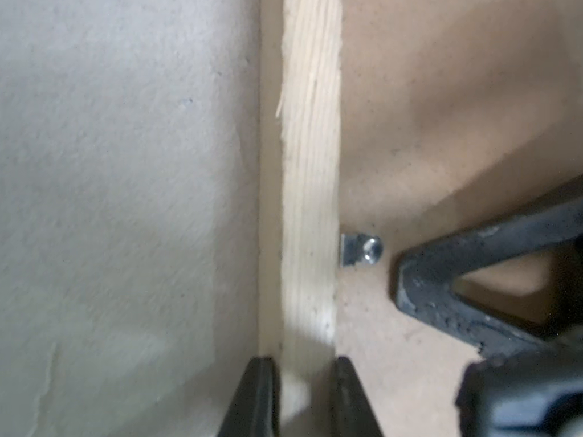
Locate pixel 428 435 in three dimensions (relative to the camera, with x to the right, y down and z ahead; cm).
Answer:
(4.6, 6.6, 13.6)

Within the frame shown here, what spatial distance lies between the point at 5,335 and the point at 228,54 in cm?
7.9

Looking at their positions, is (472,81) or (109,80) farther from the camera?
(472,81)

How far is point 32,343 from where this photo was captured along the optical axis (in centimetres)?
9.3

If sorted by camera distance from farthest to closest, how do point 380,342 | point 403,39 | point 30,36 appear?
point 380,342
point 403,39
point 30,36

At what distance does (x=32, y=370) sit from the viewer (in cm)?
9.4

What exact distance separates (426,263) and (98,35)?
98 mm

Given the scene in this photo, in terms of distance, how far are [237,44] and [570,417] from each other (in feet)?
0.313

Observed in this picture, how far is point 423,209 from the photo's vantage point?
11.7 centimetres

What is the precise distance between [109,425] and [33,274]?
0.040 metres

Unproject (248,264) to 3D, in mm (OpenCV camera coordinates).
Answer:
(-12, 11, 105)

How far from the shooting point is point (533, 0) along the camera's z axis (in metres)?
0.114

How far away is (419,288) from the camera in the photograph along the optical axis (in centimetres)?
10.8

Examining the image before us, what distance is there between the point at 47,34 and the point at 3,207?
37 millimetres

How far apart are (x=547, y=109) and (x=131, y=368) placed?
145 mm

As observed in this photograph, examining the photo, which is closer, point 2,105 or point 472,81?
point 2,105

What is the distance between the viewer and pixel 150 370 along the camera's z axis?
103 millimetres

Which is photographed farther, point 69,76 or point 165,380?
point 165,380

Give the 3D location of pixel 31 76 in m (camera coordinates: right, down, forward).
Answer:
(-0.057, -0.030, 0.082)

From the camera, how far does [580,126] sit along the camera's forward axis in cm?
12.9

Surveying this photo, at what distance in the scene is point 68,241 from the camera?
0.091 meters

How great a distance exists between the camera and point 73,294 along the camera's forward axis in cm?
9.4

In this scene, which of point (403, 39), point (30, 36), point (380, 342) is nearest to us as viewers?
point (30, 36)
